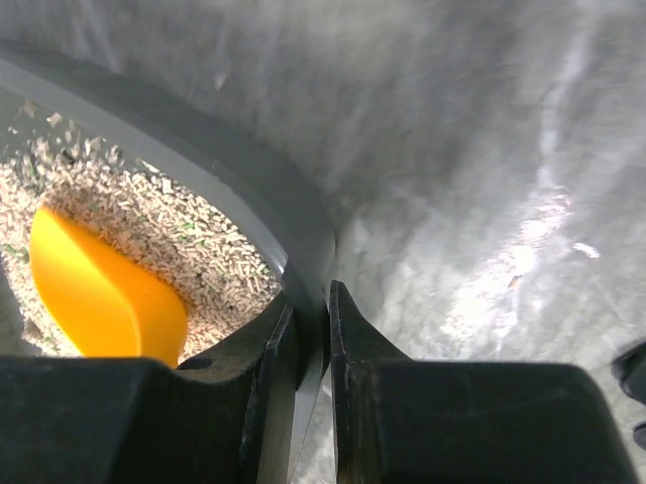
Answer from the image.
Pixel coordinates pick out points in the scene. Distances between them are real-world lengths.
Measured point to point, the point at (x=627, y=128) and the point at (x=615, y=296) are 6 centimeters apart.
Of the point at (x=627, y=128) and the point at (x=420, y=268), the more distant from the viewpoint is the point at (x=420, y=268).
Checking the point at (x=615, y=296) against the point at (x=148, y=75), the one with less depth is the point at (x=615, y=296).
